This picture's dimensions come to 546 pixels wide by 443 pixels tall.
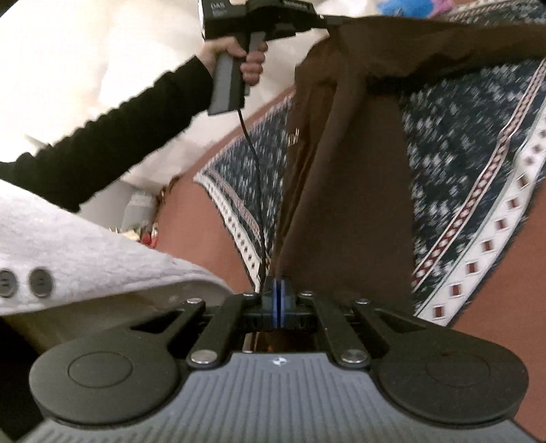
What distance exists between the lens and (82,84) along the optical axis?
1.993 ft

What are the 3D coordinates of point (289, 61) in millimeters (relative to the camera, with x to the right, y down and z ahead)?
(34, -413, 546)

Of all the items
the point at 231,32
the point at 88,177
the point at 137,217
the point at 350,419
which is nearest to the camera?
the point at 350,419

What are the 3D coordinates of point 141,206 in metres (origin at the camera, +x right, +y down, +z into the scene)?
(-0.540, -0.072, 0.912)

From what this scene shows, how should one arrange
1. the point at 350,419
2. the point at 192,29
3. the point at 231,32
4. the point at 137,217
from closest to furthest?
the point at 350,419 → the point at 231,32 → the point at 192,29 → the point at 137,217

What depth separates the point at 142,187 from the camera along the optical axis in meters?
1.058

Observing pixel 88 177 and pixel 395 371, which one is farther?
pixel 88 177

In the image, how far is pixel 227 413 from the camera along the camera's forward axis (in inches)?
1.53

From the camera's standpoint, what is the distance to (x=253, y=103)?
70.8 cm

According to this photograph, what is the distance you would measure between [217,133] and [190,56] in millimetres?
354

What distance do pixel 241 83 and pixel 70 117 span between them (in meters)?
1.076

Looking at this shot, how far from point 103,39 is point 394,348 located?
34.36 inches

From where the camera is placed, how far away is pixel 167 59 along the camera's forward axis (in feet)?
1.829

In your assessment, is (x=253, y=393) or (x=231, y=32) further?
(x=231, y=32)

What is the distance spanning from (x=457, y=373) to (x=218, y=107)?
0.288m

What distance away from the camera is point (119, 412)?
0.032 m

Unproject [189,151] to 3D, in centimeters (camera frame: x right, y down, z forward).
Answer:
(-37.2, -31.5, 101.5)

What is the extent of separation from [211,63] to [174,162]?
934 millimetres

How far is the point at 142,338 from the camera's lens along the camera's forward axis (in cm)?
5.9

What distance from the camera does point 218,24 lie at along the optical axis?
0.210m

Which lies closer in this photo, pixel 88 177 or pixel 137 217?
pixel 88 177

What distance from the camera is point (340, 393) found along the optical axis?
4.4cm

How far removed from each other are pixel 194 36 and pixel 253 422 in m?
0.715
